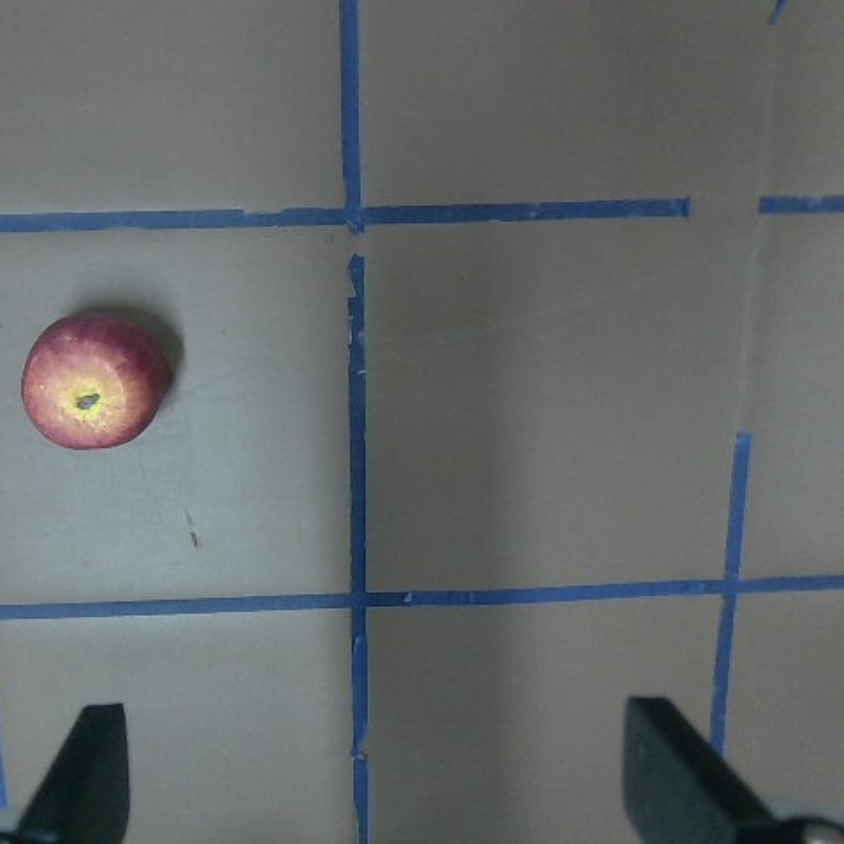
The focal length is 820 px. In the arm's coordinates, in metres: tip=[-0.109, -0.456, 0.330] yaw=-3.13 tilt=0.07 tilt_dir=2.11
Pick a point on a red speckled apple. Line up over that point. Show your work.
Red speckled apple: at (97, 377)
Spot straight below the gripper: (310, 423)
Gap right in the picture ≈ -0.111 m
Gap up in the picture ≈ 0.038 m
Picture right, in the arm's axes = (cos(yaw), sin(yaw)) = (cos(-3.13), sin(-3.13)) = (-1.000, -0.012)
Picture up, in the arm's axes = (-sin(yaw), cos(yaw)) = (0.012, -1.000)
Move = gap right × picture right + gap up × picture up = -0.111 × (-1.000, -0.012) + 0.038 × (0.012, -1.000) = (0.111, -0.037) m
New position = tip + move = (-0.109, -0.456) + (0.111, -0.037) = (0.002, -0.493) m
Distance to move = √(0.111² + (-0.037)²) = 0.117 m
Already lined up (within 0.02 m)? 0.117 ≥ 0.02, so no
